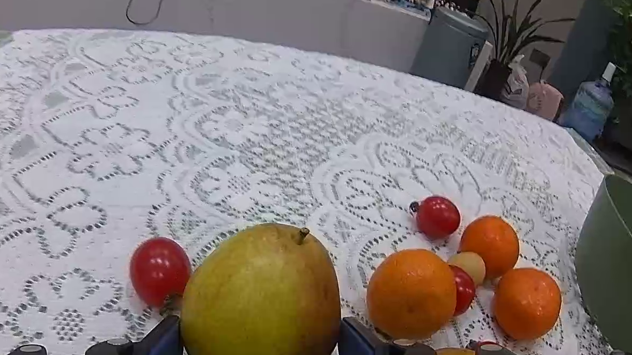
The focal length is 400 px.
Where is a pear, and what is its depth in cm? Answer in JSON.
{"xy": [261, 305], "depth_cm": 12.5}
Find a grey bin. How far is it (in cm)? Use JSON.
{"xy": [454, 39], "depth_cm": 135.9}
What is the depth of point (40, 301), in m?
0.176
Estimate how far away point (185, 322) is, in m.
0.136
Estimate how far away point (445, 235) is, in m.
0.262
